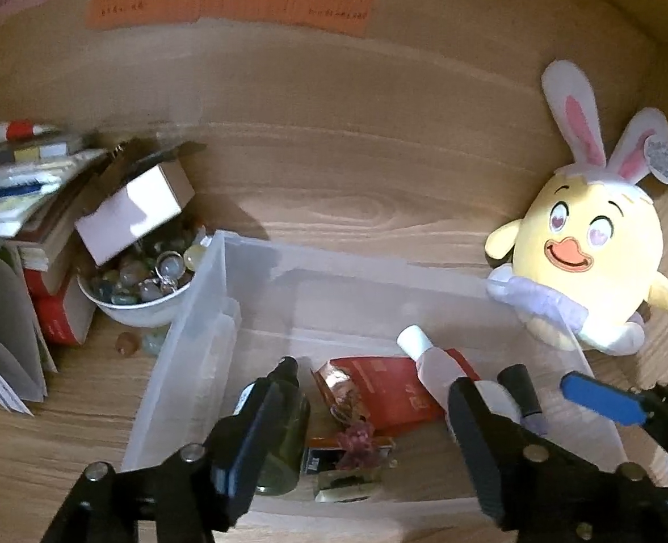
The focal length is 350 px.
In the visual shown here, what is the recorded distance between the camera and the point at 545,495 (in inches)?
2.12

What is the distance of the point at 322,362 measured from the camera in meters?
0.248

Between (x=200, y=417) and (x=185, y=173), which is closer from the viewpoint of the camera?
(x=200, y=417)

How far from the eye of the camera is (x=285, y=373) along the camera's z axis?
0.208 metres

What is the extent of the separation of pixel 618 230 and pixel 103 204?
14.91 inches

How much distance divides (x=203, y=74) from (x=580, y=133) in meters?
0.325

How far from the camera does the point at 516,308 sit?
0.260m

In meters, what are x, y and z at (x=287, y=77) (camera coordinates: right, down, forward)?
(-0.036, -0.142, 0.226)

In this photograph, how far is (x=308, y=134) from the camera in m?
0.259

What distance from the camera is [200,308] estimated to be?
0.185 m

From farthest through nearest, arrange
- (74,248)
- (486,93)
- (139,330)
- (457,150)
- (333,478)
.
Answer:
(457,150)
(486,93)
(139,330)
(74,248)
(333,478)

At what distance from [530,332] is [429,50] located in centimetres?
24.8

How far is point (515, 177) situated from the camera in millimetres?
315

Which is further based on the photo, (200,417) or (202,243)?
(202,243)

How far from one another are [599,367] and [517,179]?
22.5 cm

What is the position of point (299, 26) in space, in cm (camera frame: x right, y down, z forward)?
(-2.8, -17.3, 20.2)

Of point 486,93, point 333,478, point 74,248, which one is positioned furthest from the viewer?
point 486,93

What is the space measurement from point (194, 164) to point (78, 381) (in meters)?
0.186

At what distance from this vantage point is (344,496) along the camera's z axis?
0.504 ft

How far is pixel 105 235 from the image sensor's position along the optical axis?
188 mm

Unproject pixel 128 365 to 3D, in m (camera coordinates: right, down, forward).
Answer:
(-0.150, 0.064, 0.215)

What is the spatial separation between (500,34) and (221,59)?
0.724 ft
